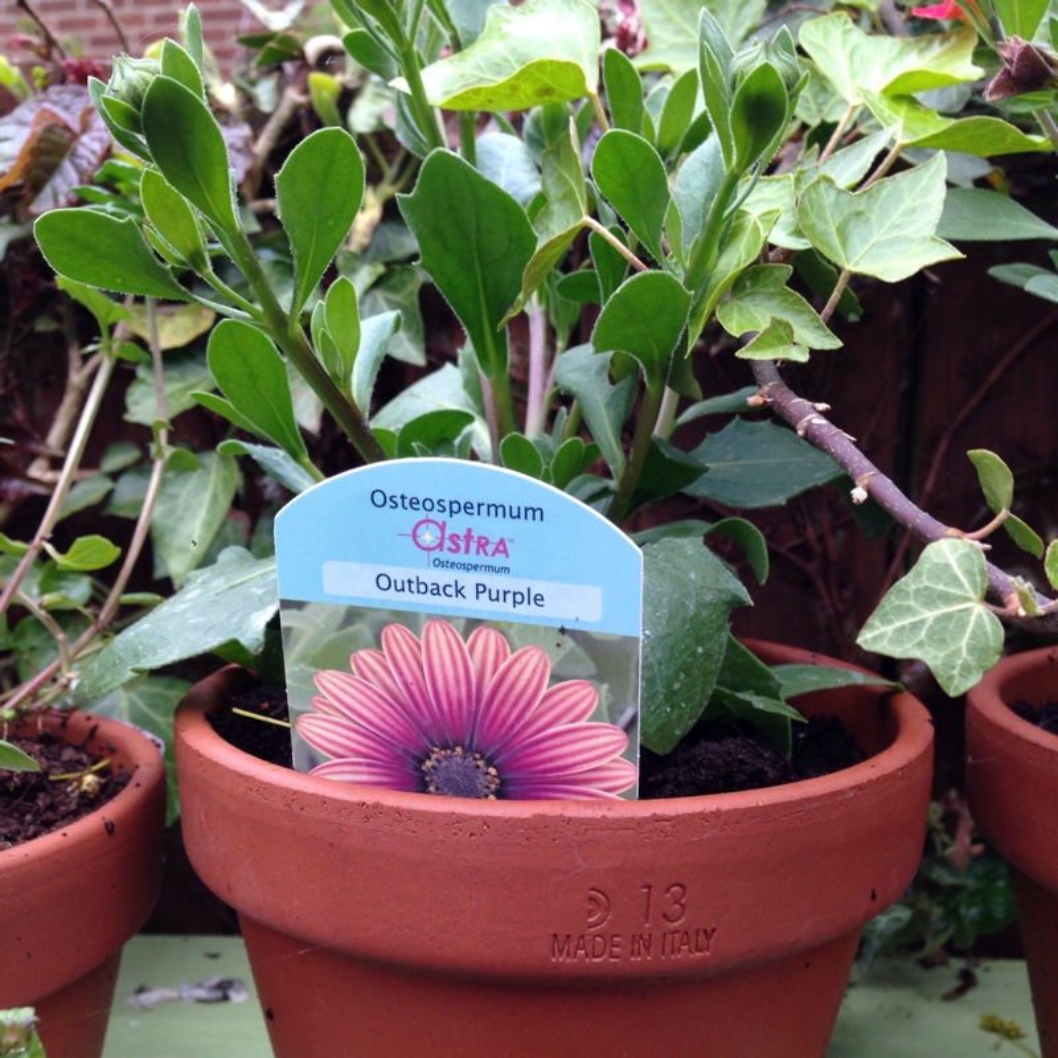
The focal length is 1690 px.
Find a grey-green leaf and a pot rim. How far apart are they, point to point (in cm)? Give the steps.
Grey-green leaf: at (191, 622), depth ~ 31.3 cm
Pot rim: at (583, 808), depth ~ 27.0 cm
Difference across the image ~ 7.6 cm
Depth difference = 31.3 - 27.0 = 4.3 cm
Total distance = sqrt(difference across the image**2 + depth difference**2) = sqrt(7.6**2 + 4.3**2) = 8.7 cm
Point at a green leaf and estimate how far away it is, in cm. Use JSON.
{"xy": [471, 249], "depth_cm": 30.4}
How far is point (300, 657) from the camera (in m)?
0.298
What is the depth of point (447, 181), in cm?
29.3
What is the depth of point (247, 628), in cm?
30.3
